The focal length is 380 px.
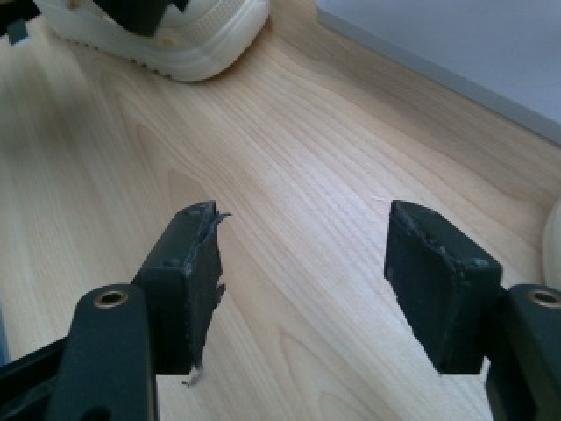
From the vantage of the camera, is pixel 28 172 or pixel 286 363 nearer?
pixel 286 363

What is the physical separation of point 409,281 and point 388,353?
0.08 m

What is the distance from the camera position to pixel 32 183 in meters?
0.27

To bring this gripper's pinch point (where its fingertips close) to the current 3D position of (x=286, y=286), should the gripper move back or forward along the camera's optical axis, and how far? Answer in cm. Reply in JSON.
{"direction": "forward", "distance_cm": 7.5}

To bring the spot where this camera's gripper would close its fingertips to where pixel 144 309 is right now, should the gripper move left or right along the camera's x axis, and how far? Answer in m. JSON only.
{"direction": "left", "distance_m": 0.030}

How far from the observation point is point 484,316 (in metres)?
0.07

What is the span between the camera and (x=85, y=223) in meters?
0.24

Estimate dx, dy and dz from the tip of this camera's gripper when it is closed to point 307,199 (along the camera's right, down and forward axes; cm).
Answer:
(0.8, -1.3, 9.9)

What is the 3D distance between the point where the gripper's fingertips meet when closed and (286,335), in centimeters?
8.1

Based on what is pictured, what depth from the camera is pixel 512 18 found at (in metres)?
0.24

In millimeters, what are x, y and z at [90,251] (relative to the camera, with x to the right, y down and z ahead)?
(-114, 25, 226)

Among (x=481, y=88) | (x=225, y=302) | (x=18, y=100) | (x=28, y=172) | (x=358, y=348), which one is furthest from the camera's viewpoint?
(x=18, y=100)

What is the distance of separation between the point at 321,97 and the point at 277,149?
0.05 meters

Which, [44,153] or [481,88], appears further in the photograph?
[44,153]

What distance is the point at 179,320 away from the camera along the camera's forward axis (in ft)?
0.23

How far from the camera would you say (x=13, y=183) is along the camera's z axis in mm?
276

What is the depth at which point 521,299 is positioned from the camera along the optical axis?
0.07 metres

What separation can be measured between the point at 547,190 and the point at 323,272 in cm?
11.4

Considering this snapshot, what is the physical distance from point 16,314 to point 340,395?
7.34 inches

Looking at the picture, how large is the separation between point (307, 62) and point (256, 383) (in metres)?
0.21

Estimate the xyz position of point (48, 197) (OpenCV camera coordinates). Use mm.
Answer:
(-161, -9, 260)

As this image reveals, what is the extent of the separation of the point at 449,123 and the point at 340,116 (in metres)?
0.06

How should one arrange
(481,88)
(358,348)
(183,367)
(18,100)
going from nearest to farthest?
(183,367), (358,348), (481,88), (18,100)

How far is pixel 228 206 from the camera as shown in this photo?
22.0 centimetres

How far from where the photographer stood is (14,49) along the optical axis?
0.38 meters

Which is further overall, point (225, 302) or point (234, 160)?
point (234, 160)

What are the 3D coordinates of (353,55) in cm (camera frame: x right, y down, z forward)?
(5.0, -10.7, 26.4)
